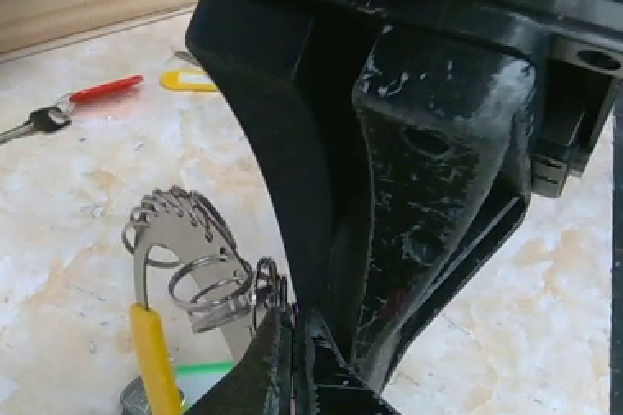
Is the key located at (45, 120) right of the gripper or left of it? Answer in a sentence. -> In the photo, the key located at (45, 120) is found to the left of the gripper.
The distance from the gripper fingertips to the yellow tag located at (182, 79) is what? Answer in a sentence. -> The separation between the fingertips and the yellow tag located at (182, 79) measures 0.316 meters.
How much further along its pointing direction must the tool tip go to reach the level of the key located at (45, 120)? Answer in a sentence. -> To be level with the key located at (45, 120), the gripper must still advance 0.220 meters.
